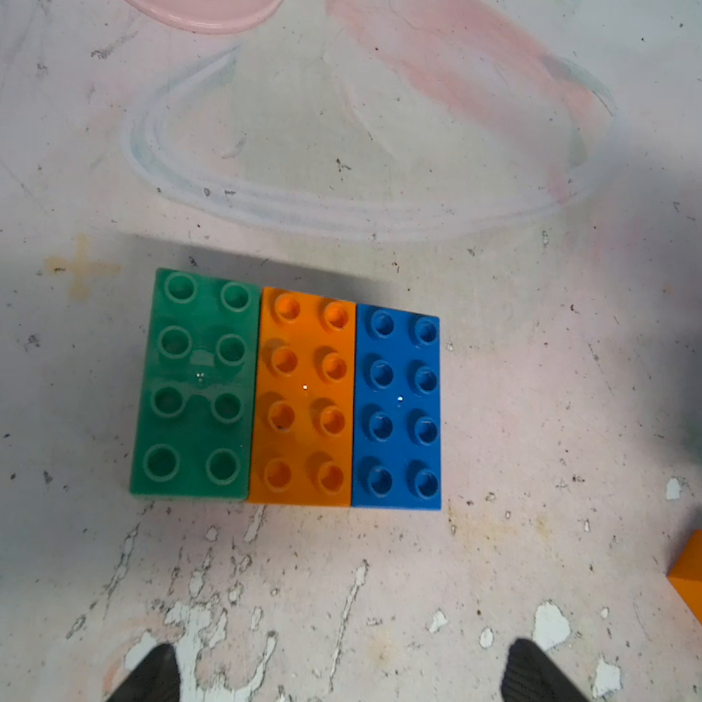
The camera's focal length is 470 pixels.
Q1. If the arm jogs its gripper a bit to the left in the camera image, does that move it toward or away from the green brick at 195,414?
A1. Toward

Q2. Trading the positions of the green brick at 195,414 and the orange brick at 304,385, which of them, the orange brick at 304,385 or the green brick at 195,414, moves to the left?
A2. The orange brick

